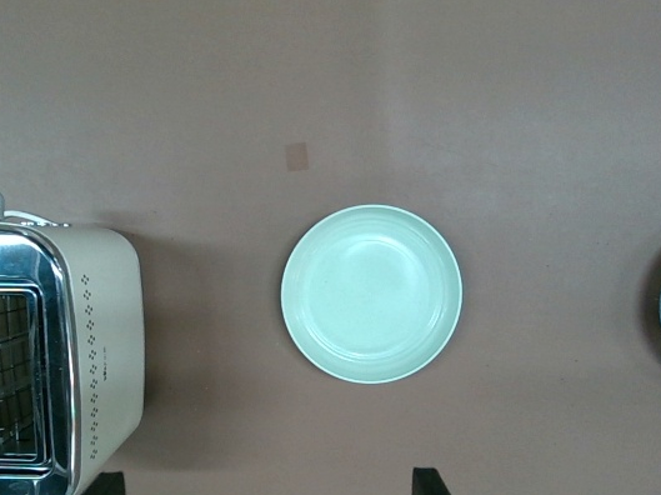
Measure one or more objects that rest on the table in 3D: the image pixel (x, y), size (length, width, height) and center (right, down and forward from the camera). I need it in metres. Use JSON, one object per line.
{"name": "mint green plate", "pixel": [371, 294], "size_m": [0.195, 0.194, 0.019], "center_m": [0.045, 0.054, 0.549]}

